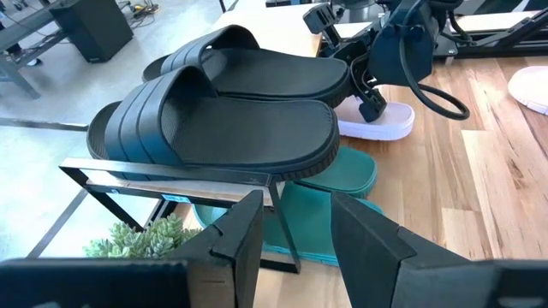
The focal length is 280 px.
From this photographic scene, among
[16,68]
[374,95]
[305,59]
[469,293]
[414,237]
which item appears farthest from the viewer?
[16,68]

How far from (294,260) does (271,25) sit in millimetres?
365

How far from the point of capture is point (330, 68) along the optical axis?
11.12 inches

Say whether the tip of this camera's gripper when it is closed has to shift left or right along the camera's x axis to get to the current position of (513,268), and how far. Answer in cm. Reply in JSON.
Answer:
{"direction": "right", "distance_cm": 2.1}

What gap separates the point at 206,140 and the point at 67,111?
3191mm

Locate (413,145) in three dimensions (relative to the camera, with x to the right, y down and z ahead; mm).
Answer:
(204, -15, 408)

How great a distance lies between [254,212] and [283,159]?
0.410ft

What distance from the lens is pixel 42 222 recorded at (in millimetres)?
1814

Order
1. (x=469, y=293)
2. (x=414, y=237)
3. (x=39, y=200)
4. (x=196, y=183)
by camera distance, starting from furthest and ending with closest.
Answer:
(x=39, y=200)
(x=196, y=183)
(x=414, y=237)
(x=469, y=293)

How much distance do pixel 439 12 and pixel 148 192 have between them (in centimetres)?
33.9

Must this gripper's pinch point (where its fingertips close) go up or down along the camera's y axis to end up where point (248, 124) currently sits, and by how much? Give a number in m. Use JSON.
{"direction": "up", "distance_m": 0.047}

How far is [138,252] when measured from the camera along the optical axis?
0.770 feet

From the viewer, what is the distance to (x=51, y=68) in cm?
350.6

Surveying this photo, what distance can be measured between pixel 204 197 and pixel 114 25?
12.958 feet

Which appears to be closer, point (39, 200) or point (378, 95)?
point (378, 95)

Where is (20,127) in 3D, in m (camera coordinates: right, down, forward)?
(-2.533, -0.282, 2.722)

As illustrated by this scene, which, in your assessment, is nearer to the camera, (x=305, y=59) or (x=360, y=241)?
(x=360, y=241)

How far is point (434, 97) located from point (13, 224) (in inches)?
99.34

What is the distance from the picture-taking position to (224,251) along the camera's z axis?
6.1 cm

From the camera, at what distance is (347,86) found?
27.2 centimetres

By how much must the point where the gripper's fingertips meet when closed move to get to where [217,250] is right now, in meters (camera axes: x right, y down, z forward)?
(-0.023, 0.002, -0.048)

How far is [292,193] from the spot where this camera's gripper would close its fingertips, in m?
0.252

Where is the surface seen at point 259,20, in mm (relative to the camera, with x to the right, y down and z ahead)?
(-30, -235, 479)

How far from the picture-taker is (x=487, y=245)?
29.8 centimetres

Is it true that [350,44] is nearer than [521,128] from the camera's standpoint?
Yes

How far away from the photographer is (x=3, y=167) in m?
2.319

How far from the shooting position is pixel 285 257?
0.328 m
